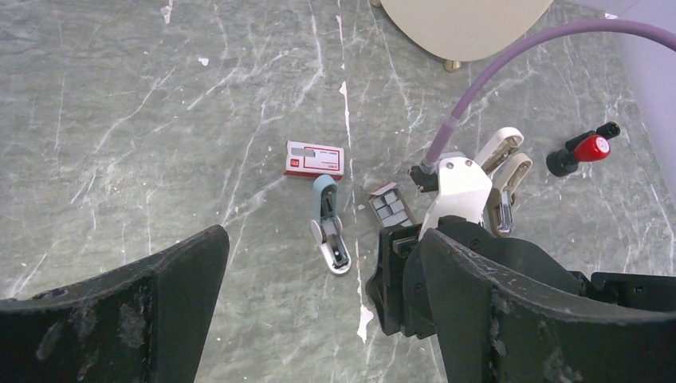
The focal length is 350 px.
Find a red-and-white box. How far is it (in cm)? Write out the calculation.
Position in the image: (313, 159)
Edge pixels: (286, 157), (343, 163)
Size in the image = sqrt((343 - 286)^2 + (163 - 157)^2) = 57 px
Real size: about 6.7 cm
Depth = focal length * real size / size in the image = 350 * 6.7 / 57 = 41.1 cm
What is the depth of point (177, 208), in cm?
35.6
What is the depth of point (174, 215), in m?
0.35
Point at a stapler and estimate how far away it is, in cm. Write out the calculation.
Position in the image: (324, 223)
Edge pixels: (311, 229), (341, 223)
Size in the image = sqrt((341 - 311)^2 + (229 - 223)^2) = 31 px
Real size: about 3.4 cm
Depth = focal length * real size / size in the image = 350 * 3.4 / 31 = 38.4 cm
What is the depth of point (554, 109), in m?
0.58
